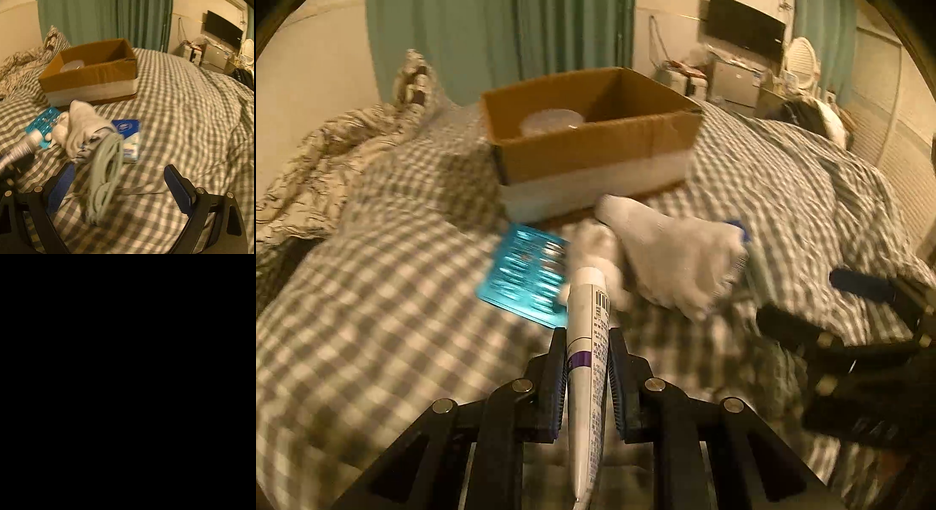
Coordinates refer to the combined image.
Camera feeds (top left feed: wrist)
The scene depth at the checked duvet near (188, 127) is 23 centimetres.
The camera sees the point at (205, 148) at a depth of 21 centimetres.
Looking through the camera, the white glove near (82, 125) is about 16 centimetres away.
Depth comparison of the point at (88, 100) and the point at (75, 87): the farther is the point at (88, 100).
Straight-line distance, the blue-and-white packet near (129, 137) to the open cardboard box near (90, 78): 14 centimetres.
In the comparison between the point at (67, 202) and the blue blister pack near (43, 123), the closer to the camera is the point at (67, 202).
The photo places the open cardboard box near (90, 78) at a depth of 22 centimetres.
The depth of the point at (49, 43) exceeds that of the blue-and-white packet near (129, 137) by 21 centimetres.
